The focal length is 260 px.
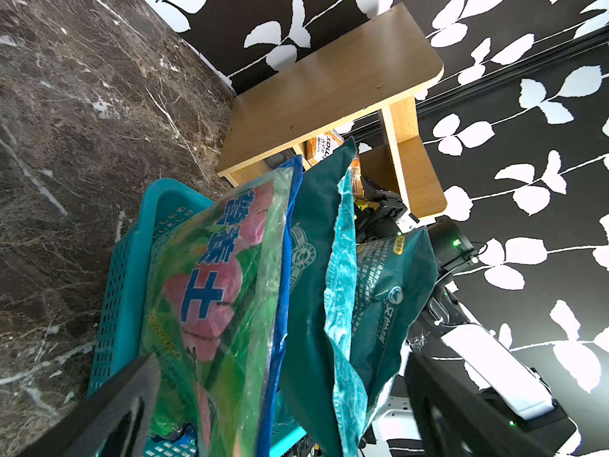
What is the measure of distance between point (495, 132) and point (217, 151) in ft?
2.739

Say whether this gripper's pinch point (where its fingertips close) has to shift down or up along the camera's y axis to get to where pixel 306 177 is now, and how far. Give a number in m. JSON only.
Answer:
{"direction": "up", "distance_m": 0.085}

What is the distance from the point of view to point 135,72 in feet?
1.166

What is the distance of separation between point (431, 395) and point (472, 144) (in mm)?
950

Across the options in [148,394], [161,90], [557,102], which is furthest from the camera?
[557,102]

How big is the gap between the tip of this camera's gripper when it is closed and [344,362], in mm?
58

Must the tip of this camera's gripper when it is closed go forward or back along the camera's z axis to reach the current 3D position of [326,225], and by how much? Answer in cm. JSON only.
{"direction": "forward", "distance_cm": 7.4}

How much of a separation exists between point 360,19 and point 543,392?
2.312ft

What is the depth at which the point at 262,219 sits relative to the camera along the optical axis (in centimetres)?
13.0

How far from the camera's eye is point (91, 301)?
0.788 feet

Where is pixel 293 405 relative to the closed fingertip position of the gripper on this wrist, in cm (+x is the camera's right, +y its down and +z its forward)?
(0.2, 4.0, 4.3)

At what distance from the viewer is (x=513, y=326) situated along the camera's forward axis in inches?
30.05

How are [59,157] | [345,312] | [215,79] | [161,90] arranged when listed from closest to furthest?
[345,312]
[59,157]
[161,90]
[215,79]

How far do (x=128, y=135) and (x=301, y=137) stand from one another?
0.818 feet

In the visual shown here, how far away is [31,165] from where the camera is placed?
0.218 metres

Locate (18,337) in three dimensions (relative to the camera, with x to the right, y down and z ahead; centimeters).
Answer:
(-22.9, 8.2, 18.8)

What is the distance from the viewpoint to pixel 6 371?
0.585 feet

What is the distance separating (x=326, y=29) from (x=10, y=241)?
0.643m

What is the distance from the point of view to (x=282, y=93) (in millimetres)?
524

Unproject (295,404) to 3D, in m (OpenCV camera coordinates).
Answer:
(-0.006, 0.087, 0.138)

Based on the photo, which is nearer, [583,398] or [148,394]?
[148,394]

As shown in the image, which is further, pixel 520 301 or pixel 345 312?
pixel 520 301

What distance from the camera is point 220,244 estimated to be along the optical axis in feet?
0.463

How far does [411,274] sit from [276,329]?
13.0cm

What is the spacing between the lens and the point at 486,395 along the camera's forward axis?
0.470m

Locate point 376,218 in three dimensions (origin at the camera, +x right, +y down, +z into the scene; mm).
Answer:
(120, -17, 447)
